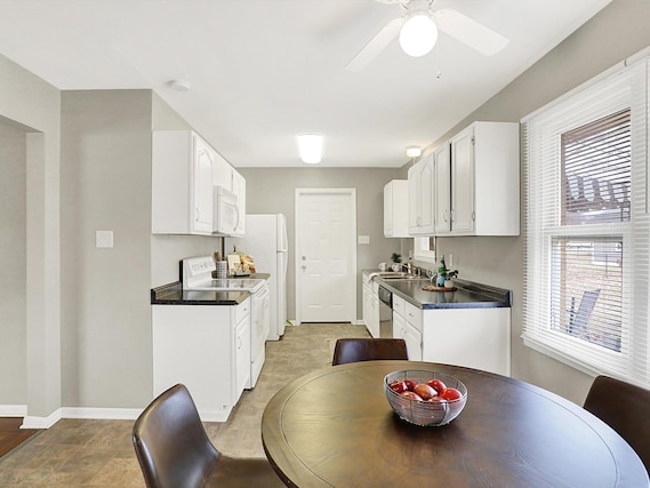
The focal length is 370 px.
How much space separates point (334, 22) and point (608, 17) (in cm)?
132

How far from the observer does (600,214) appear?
1.92 m

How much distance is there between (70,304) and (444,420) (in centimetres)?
274

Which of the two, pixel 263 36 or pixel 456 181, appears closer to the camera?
pixel 263 36

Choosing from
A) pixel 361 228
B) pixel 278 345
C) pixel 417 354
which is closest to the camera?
pixel 417 354

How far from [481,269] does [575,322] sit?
1051 mm

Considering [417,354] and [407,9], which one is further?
[417,354]

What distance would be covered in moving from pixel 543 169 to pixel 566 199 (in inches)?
10.0

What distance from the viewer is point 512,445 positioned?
0.98 meters

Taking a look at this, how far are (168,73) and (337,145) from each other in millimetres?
2229

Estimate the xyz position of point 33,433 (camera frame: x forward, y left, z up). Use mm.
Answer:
(2417, 1968, -1280)

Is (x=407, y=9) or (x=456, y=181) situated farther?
(x=456, y=181)

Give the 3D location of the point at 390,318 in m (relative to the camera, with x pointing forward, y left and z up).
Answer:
(3.57, -0.63, -0.72)

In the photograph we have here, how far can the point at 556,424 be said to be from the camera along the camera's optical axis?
111 cm

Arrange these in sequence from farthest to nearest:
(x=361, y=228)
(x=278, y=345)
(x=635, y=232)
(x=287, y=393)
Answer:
(x=361, y=228)
(x=278, y=345)
(x=635, y=232)
(x=287, y=393)

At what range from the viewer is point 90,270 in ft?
8.72

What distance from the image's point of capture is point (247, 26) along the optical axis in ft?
6.32

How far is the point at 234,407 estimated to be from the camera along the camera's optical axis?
9.35 feet

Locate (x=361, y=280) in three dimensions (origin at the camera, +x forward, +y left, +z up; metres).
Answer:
(5.62, -0.55, -0.56)

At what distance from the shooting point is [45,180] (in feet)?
8.22

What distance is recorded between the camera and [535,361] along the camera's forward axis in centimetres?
236

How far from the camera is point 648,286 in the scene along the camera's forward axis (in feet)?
5.25

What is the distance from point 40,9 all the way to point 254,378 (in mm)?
2885
